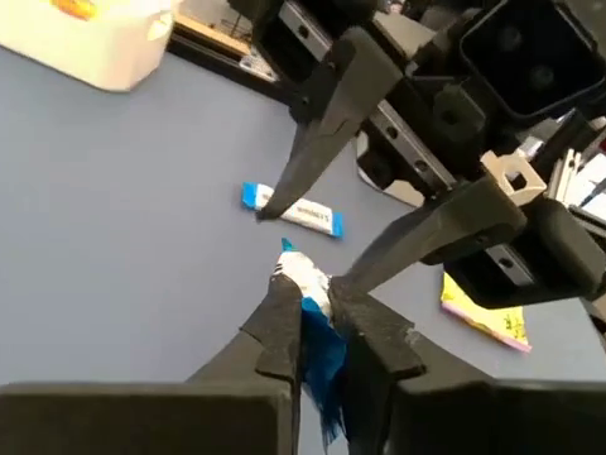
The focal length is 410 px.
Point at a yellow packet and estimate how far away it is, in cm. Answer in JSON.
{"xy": [500, 322], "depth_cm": 33.9}
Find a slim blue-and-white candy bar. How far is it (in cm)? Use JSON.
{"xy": [309, 214], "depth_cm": 35.3}
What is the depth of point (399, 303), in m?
0.323
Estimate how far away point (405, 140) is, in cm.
18.0
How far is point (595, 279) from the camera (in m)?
0.160
